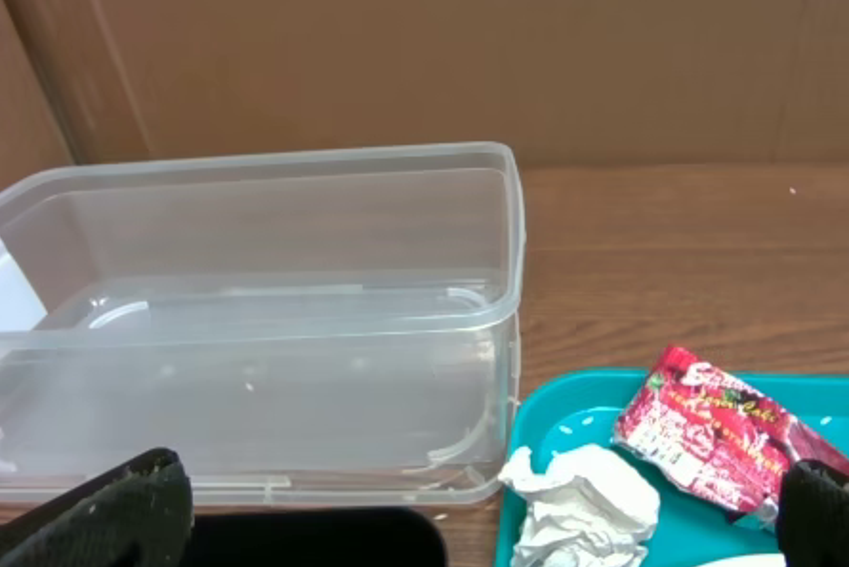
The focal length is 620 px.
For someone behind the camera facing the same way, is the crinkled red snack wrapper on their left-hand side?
No
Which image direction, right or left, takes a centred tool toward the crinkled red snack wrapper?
Right
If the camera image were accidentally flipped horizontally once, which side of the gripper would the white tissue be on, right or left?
Left
